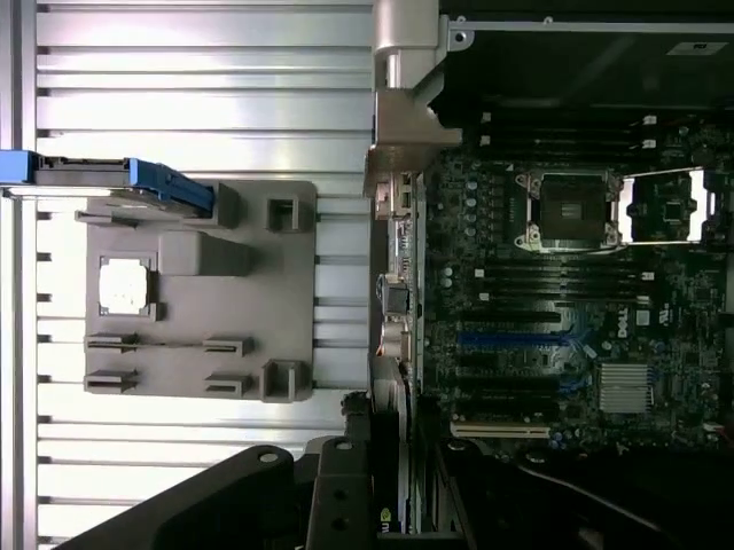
[INFO] the surface at column 445, row 279 range from camera: 40.5 cm
[INFO] the surface at column 611, row 301 camera depth: 40.3 cm
[INFO] proximity winner the surface at column 201, row 518 vs the surface at column 162, row 39: the surface at column 201, row 518
[INFO] the surface at column 201, row 518–the surface at column 424, row 408 distance: 7.7 cm
[INFO] nearer the camera, the surface at column 424, row 408 or the surface at column 345, row 77: the surface at column 424, row 408
[INFO] estimated depth of the surface at column 721, row 142: 39.9 cm
[INFO] d(the surface at column 721, row 142, the surface at column 345, row 77): 34.5 cm
